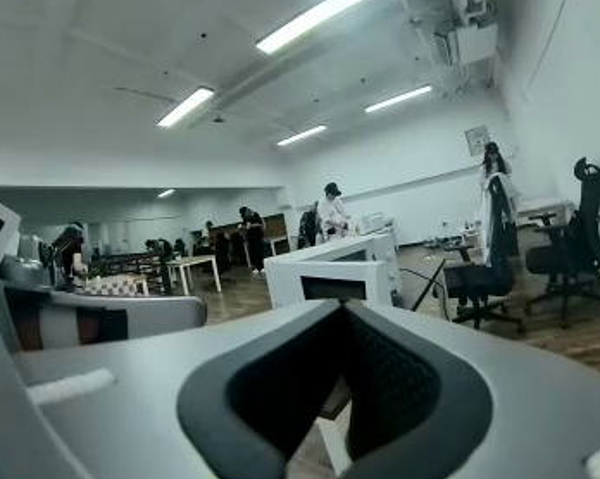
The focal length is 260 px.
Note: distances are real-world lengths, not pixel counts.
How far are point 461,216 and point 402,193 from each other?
1.380m

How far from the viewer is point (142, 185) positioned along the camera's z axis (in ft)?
14.684

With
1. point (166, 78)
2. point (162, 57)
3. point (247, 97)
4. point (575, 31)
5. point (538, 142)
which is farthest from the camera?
point (247, 97)

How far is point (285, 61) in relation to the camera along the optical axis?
3.333m

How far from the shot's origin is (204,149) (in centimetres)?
542.4

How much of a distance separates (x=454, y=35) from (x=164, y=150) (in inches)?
206.98

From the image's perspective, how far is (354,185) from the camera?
604.6cm

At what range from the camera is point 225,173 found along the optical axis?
5826 millimetres

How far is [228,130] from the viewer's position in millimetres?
5730

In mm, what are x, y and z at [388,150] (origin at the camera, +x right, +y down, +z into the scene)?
(1973, -1955, 5352)

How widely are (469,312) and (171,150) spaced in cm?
545.9

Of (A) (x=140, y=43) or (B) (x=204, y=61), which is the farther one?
(B) (x=204, y=61)

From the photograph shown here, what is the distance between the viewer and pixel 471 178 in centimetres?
451.3

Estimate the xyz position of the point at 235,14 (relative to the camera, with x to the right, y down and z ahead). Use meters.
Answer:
(-0.922, -2.663, 2.456)

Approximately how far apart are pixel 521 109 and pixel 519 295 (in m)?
2.814

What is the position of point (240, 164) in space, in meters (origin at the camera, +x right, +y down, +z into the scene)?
(-1.471, -1.755, 6.131)

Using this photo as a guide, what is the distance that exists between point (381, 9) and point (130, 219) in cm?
693.3

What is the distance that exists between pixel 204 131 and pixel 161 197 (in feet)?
7.429

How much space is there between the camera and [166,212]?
644.8 centimetres

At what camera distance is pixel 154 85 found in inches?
145.03

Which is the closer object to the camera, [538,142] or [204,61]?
[538,142]

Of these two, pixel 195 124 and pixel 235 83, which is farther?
pixel 195 124

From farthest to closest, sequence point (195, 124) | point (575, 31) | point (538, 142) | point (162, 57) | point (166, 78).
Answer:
point (195, 124)
point (166, 78)
point (162, 57)
point (538, 142)
point (575, 31)
